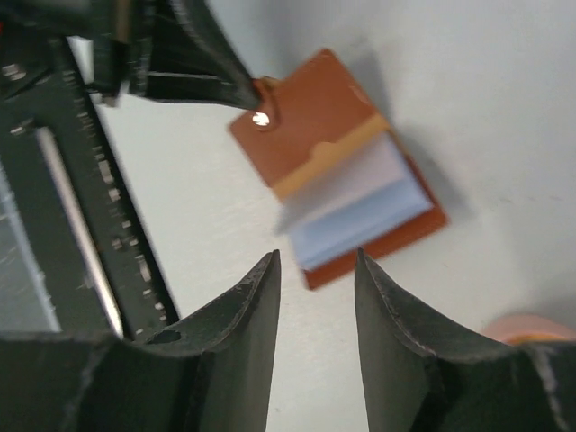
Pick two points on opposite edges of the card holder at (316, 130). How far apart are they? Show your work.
Real size ≈ 13.8 cm
Opposite edges: (289, 77), (380, 257)
Size in pixels = √((380 − 289)² + (257 − 77)²) = 202 px
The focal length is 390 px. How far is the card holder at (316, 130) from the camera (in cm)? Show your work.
Distance from the camera = focal length × real size / size in pixels = 390 × 13.8 / 202 = 26.6 cm
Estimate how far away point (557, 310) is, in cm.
26.1
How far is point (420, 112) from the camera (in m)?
0.279
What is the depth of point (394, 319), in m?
0.083
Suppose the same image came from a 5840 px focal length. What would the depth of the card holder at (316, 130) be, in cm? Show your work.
Distance from the camera = focal length × real size / size in pixels = 5840 × 13.8 / 202 = 399.0 cm
